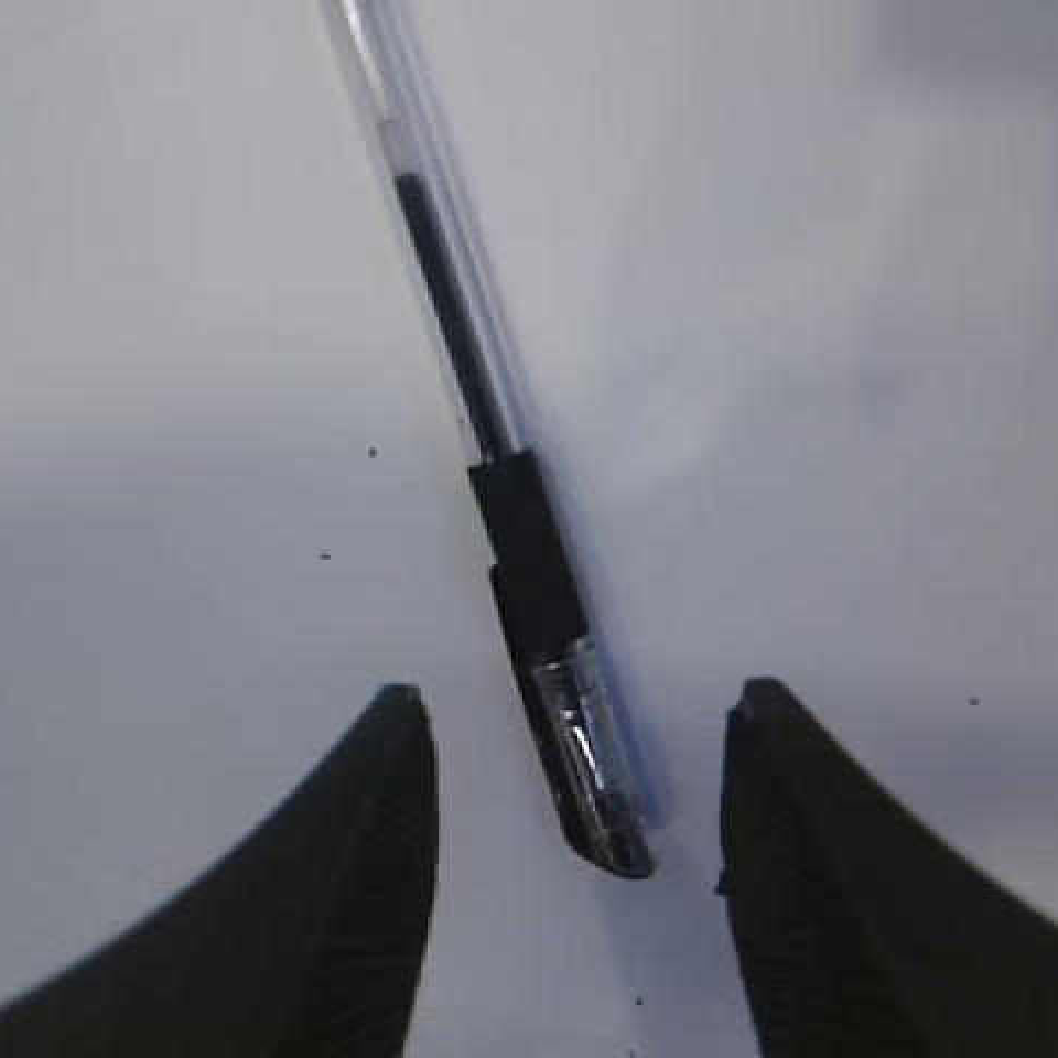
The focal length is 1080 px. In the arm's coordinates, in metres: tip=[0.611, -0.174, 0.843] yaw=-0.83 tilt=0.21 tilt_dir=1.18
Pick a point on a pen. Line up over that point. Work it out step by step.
Pen: pixel (549, 640)
Spot straight below the gripper: (594, 579)
Error right in the image ≈ -0.007 m
Error up in the image ≈ -0.007 m
Image right, in the arm's axes = (cos(yaw), sin(yaw)) = (cos(-0.83), sin(-0.83)) = (0.675, -0.738)
Image up, in the arm's axes = (-sin(yaw), cos(yaw)) = (0.738, 0.675)
Move = error right × image right + error up × image up = -0.007 × (0.675, -0.738) + (-0.007) × (0.738, 0.675) = (-0.010, 0.000) m
Target = tip + move = (0.611, -0.174) + (-0.010, 0.000) = (0.601, -0.174) m
Length of the move = √((-0.010)² + 0.000²) = 0.010 m
Already lined up (within 0.02 m)? 0.010 < 0.02, so yes
